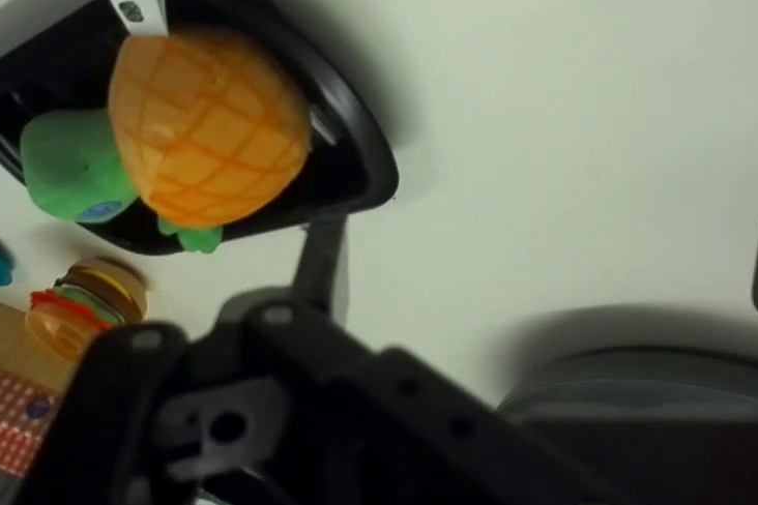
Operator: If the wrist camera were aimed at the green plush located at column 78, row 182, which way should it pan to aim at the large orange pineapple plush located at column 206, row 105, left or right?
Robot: Right
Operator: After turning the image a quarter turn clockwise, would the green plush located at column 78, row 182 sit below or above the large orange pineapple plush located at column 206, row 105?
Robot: Above
